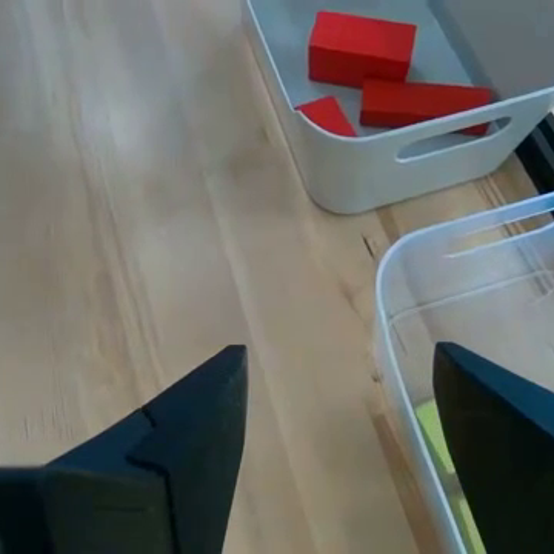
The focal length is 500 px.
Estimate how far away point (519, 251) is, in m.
0.28
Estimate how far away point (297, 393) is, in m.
0.25
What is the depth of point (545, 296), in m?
0.27
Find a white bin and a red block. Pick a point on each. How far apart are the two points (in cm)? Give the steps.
White bin: at (507, 45), depth ~ 27.7 cm
Red block: at (359, 45), depth ~ 29.2 cm
Difference in the image plane ~ 8.1 cm
Depth difference = 29.2 - 27.7 = 1.5 cm
Straight-line distance = sqrt(difference in the image plane**2 + depth difference**2) = sqrt(8.1**2 + 1.5**2) = 8.2 cm
